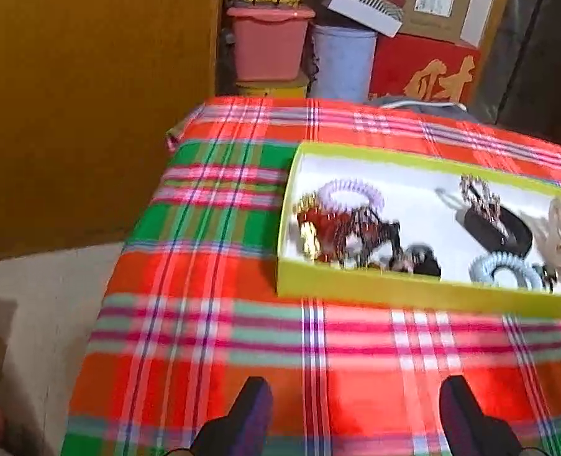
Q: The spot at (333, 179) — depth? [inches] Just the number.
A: 13.0
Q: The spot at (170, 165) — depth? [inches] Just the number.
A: 14.2
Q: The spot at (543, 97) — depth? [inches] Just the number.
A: 65.0
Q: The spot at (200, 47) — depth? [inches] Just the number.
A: 27.2
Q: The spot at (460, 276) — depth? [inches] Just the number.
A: 10.1
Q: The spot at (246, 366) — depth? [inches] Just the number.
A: 8.0
